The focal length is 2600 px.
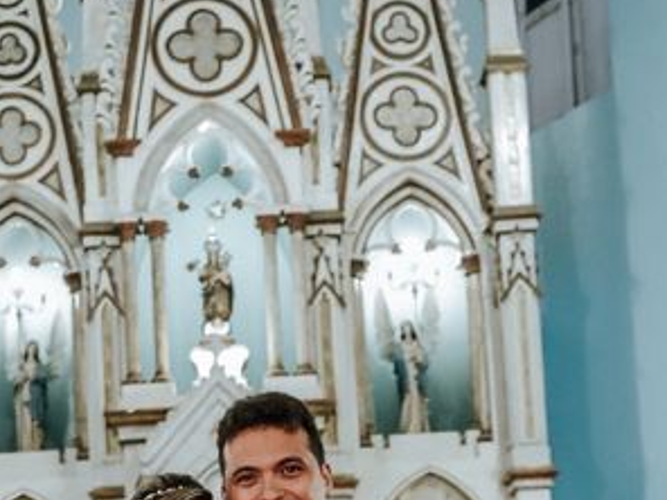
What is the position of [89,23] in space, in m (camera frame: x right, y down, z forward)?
(-1.28, -1.19, 13.60)

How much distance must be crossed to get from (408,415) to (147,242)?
162 cm

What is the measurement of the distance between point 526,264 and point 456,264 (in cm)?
48

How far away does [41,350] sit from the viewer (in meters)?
13.5

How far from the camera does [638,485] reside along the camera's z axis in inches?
549

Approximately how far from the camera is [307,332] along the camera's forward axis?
13269mm

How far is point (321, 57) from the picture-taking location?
13.6 m

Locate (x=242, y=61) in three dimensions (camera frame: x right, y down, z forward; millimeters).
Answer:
(-476, -983, 13570)

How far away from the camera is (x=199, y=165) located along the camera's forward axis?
13.7m

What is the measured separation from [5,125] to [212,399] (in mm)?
1964

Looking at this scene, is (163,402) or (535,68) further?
(535,68)

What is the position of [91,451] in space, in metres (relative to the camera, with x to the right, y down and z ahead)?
(-1.24, 1.03, 13.30)

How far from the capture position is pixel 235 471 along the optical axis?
4.98m

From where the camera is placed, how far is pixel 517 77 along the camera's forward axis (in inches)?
534

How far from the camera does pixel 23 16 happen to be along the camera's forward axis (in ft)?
44.9

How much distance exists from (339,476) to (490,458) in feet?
2.65

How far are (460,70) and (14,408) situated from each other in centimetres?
292

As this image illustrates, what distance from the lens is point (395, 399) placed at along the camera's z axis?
13641mm

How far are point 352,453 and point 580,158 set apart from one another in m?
2.40
